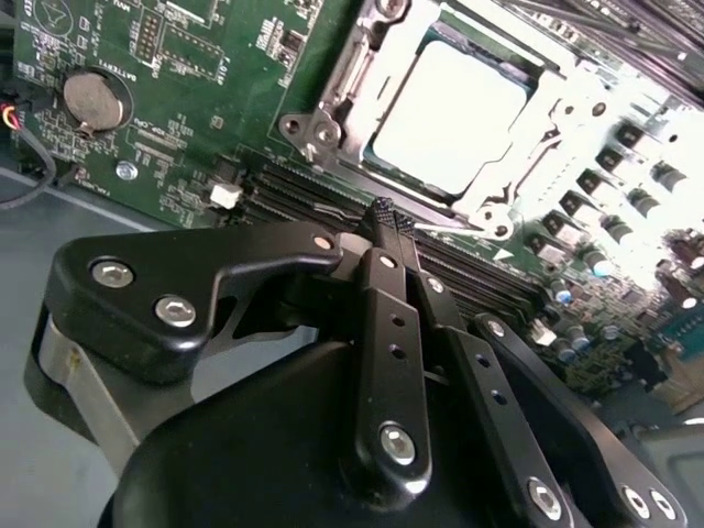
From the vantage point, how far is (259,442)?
0.062 metres

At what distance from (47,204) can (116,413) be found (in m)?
0.137

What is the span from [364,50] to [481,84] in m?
0.040

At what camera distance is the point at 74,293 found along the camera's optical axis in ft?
0.219

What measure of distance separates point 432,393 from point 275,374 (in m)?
0.033

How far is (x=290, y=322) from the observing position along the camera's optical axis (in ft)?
0.357

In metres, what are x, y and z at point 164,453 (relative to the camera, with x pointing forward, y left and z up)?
(0.055, 0.023, -0.024)

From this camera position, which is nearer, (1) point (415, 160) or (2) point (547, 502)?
(2) point (547, 502)

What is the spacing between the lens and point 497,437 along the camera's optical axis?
71 mm

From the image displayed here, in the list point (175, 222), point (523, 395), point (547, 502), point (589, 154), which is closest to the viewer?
point (547, 502)

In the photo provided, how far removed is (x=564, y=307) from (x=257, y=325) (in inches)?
6.20

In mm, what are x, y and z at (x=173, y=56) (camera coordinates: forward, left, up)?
(148, 61, 70)

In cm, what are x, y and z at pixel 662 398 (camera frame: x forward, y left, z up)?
(19.9, -14.4, -6.3)

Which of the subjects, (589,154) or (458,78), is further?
(589,154)

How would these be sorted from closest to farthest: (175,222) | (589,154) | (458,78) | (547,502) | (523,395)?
(547,502) → (523,395) → (458,78) → (589,154) → (175,222)

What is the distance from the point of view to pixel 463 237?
7.23 inches

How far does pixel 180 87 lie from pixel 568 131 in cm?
13.8

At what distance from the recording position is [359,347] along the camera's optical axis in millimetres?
84

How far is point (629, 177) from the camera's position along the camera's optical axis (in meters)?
0.159

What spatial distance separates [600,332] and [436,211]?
0.358 ft

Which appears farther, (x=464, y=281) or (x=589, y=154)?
(x=464, y=281)

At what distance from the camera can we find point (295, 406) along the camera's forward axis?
0.070 m

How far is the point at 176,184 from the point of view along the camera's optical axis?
6.89 inches
